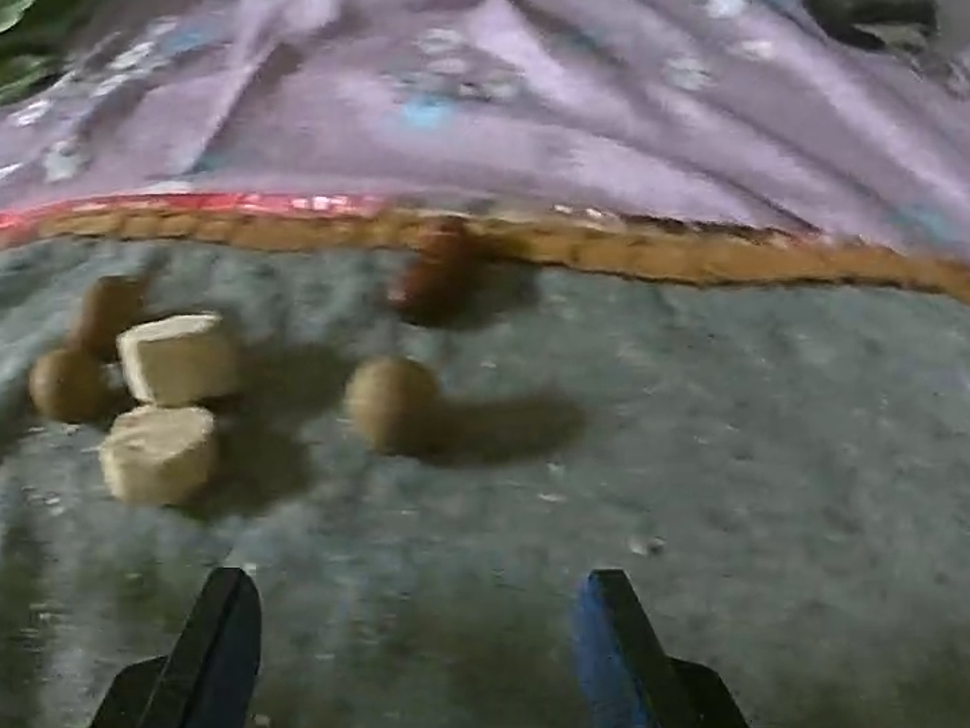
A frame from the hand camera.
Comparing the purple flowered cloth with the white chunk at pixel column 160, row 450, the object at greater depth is the purple flowered cloth.
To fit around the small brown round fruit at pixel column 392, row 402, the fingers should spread 2.2 cm.
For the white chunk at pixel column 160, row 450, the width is 2.8 cm.
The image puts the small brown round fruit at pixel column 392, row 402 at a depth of 18.6 cm.
